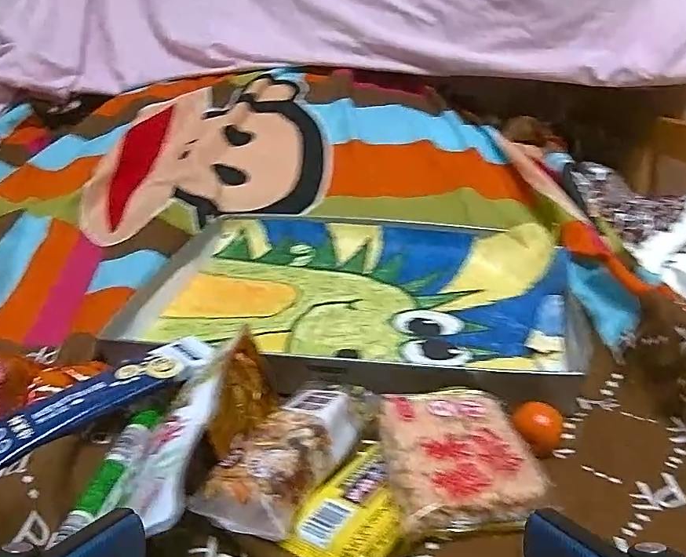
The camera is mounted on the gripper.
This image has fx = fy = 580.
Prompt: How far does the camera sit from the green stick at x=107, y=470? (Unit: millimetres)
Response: The camera is 294 mm from the green stick at x=107, y=470.

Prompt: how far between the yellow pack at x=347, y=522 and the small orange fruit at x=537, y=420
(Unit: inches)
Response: The distance is about 5.0 in.

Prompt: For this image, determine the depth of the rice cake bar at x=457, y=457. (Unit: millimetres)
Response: Estimated at 281 mm.

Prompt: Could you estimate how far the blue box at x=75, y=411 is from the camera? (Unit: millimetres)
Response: Somewhere near 317 mm.

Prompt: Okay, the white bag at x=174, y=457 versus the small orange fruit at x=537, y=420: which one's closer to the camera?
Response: Closer: the white bag

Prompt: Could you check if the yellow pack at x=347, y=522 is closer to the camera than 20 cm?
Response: no

